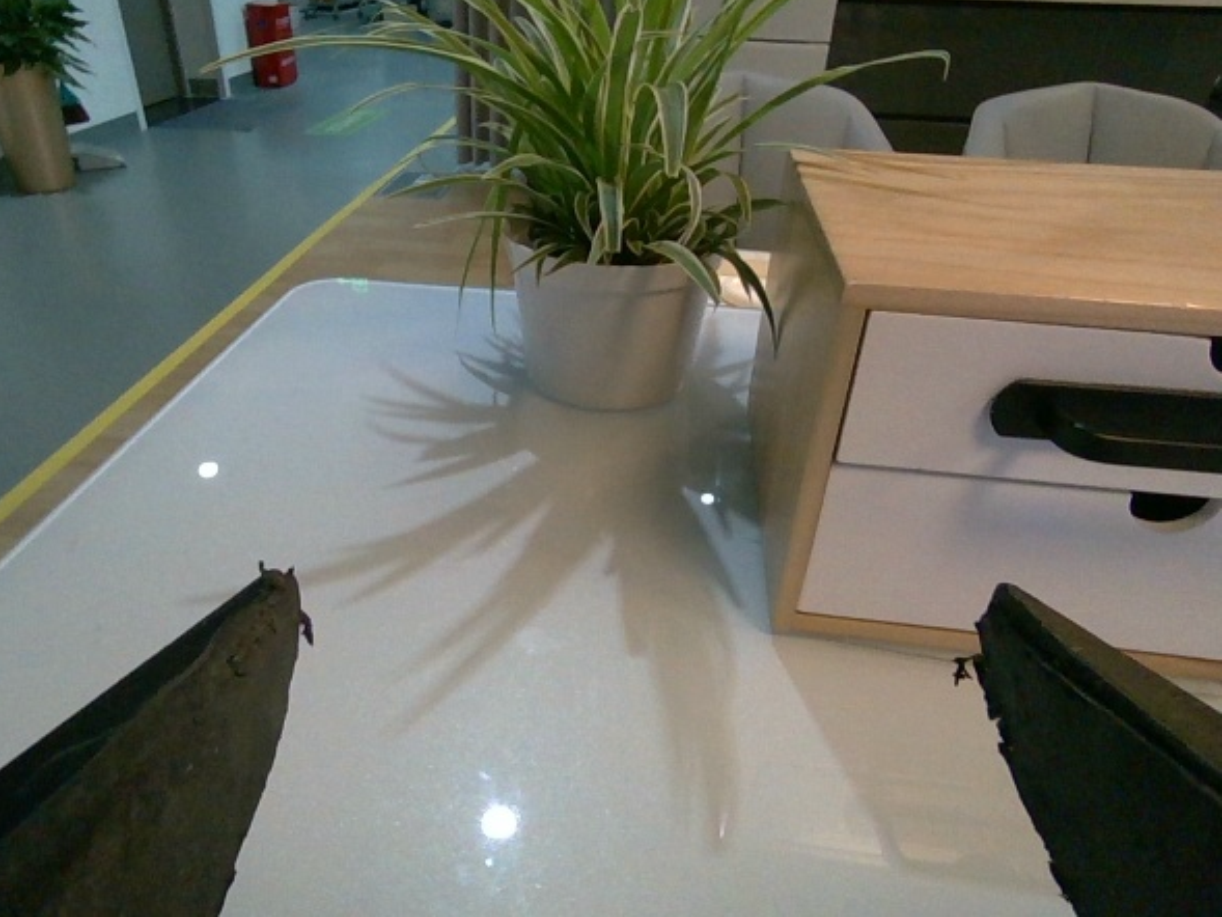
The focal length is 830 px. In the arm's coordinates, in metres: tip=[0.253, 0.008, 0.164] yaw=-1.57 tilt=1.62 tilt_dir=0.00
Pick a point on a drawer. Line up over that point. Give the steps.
Drawer: at (930, 399)
Where the gripper would land: below the image
Error right in the image ~ 0.167 m
Error up in the image ~ 0.261 m
Image right, in the arm's axes = (cos(yaw), sin(yaw)) = (cos(-1.57), sin(-1.57)) = (0.001, -1.000)
Image up, in the arm's axes = (-sin(yaw), cos(yaw)) = (1.000, 0.001)
Move = error right * image right + error up * image up = 0.167 * (0.001, -1.000) + 0.261 * (1.000, 0.001) = (0.261, -0.167) m
New position = tip + move = (0.253, 0.008) + (0.261, -0.167) = (0.514, -0.159) m
Length of the move = sqrt(0.261**2 + (-0.167)**2) = 0.310 m
Lined up before the move (within 0.02 m)? 0.310 >= 0.02, so no
